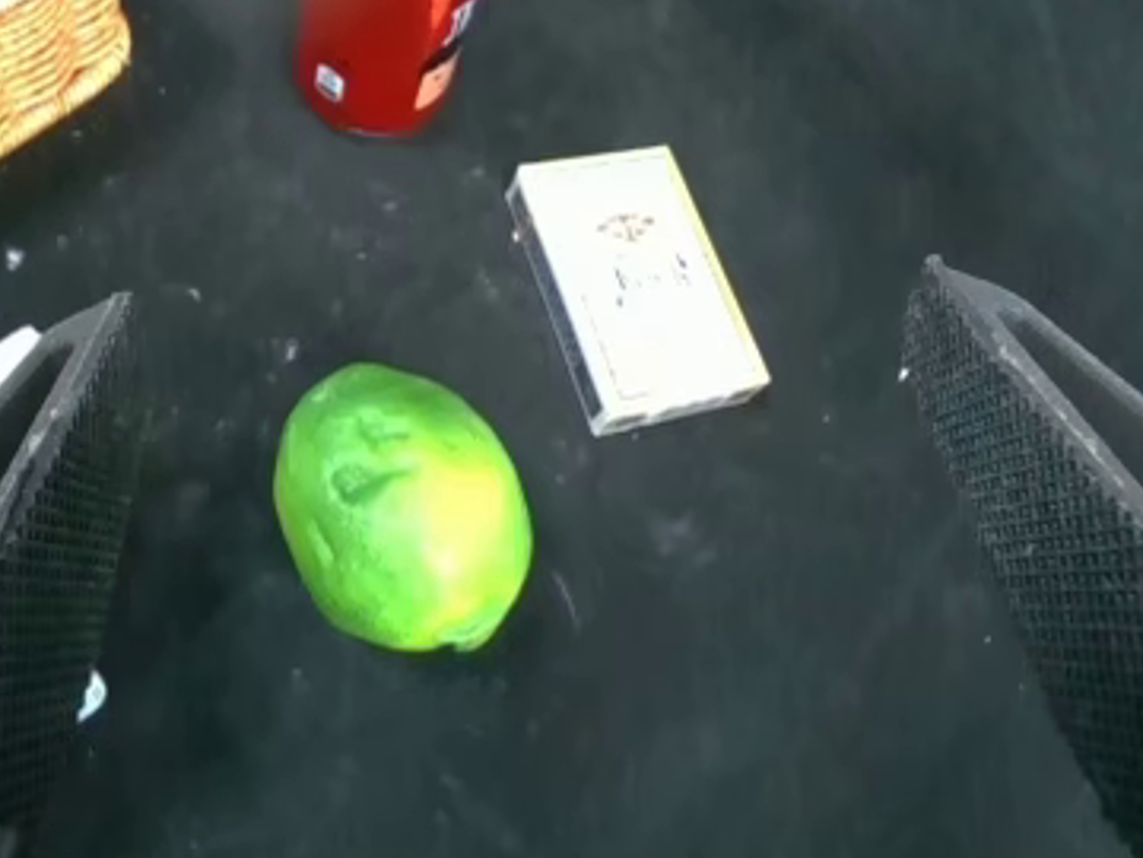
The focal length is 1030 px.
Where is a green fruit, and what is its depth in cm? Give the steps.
Location: (401, 510)
Opposite edges: (403, 373), (403, 649)
Size in the image = 649 - 373 = 276 px
Actual size ≈ 7.2 cm
Depth = focal length · actual size / size in the image = 1030 · 7.2 / 276 = 26.9 cm
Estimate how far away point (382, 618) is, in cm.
25.5
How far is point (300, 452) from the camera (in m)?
0.271
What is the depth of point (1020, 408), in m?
0.100
